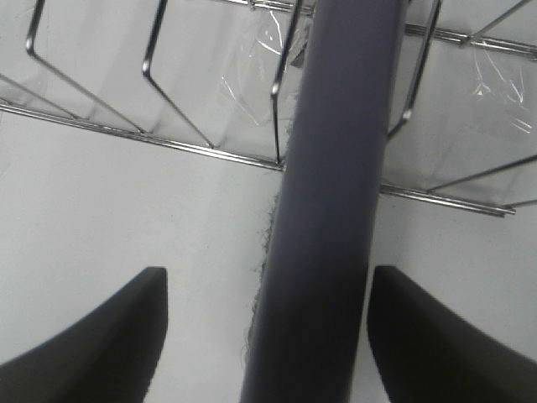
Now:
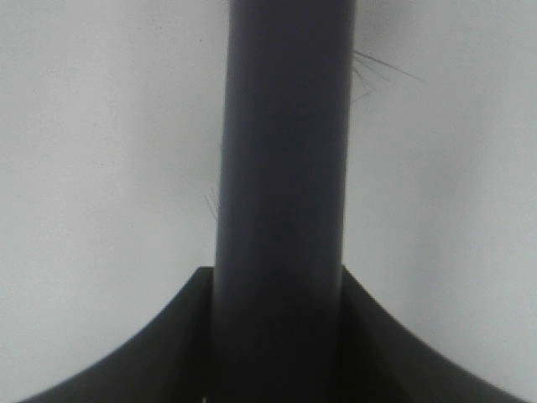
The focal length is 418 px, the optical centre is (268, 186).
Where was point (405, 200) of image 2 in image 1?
out of view
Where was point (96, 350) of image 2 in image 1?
out of view
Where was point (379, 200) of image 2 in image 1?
out of view
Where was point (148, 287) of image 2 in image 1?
out of view
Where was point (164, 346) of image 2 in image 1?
on the gripper
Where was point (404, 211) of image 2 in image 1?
out of view
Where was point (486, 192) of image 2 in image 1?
out of view
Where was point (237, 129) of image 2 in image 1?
moved
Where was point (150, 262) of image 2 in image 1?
out of view
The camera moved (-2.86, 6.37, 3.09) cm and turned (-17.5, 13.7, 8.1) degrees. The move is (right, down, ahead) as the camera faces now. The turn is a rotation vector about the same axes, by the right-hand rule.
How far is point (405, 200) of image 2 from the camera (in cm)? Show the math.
In image 1: out of view, so can't triangulate
Depth by eye ≈ 22.4 cm
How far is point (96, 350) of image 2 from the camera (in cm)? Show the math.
In image 1: out of view, so can't triangulate
Depth by eye ≈ 21.8 cm
